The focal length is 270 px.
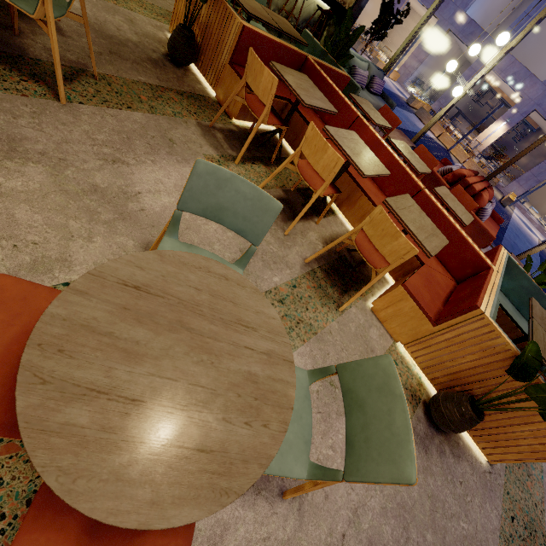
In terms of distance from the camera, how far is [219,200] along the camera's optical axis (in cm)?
132

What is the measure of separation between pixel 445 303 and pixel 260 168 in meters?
2.40

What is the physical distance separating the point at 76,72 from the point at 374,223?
111 inches

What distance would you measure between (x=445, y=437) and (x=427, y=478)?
1.61 feet

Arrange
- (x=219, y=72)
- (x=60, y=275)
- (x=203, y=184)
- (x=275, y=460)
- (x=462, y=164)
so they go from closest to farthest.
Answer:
(x=275, y=460), (x=203, y=184), (x=60, y=275), (x=219, y=72), (x=462, y=164)

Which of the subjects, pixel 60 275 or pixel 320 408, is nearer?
pixel 60 275

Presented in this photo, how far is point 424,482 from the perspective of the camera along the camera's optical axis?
198 centimetres

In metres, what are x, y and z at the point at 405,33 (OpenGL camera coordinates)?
(13.02, 23.49, -26.80)

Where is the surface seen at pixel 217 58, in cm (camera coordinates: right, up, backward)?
(-65, 252, -320)

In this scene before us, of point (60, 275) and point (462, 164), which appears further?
point (462, 164)

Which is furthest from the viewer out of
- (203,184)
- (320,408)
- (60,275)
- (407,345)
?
(407,345)

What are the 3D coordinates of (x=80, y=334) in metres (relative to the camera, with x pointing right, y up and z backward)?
(-0.49, -0.16, -0.69)

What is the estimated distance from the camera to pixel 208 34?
3.20 meters

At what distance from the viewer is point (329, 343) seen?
2.21 m

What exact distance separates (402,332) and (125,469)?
2.56 m

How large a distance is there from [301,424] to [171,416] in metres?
0.72

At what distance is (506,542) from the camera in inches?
82.1

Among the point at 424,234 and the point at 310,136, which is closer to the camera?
the point at 310,136

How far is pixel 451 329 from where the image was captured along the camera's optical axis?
2.33 m

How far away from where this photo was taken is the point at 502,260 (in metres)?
3.35

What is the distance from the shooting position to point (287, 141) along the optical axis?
12.2 ft

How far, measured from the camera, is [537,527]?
236 cm

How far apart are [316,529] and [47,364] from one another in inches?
62.9
